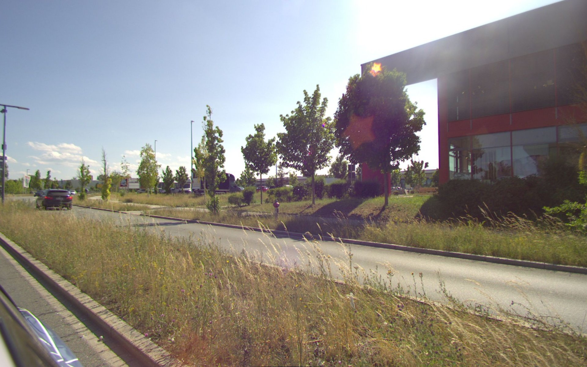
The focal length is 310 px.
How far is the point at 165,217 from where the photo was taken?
17595 millimetres

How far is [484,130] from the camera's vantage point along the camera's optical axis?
20206 millimetres

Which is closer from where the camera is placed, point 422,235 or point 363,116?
point 422,235

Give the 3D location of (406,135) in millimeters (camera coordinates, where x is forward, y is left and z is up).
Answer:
(16669, -6444, 2521)

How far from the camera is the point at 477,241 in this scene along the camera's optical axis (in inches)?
303

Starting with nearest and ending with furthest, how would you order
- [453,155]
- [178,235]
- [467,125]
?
[178,235] → [467,125] → [453,155]

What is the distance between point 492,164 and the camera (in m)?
22.4

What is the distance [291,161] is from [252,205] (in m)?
7.28

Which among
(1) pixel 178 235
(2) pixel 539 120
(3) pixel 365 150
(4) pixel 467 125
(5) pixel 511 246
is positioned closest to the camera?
(5) pixel 511 246

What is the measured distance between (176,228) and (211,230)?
5.83 feet

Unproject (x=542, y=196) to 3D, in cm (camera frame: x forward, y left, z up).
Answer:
(1294, -1078, -56)

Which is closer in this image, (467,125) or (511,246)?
(511,246)

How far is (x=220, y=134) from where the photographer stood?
16.8 meters

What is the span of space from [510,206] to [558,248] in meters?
8.78

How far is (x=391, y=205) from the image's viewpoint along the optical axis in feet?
57.1

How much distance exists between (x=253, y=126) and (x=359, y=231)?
16546 millimetres

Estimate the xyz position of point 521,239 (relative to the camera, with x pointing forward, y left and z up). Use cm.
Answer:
(866, -661, -158)

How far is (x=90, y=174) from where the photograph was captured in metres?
36.9

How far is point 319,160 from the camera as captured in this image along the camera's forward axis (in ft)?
67.4

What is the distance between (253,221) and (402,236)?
6923 mm

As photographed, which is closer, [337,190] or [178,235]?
[178,235]

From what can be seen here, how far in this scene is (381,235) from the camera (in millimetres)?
9033

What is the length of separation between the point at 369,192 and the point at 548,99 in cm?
1209
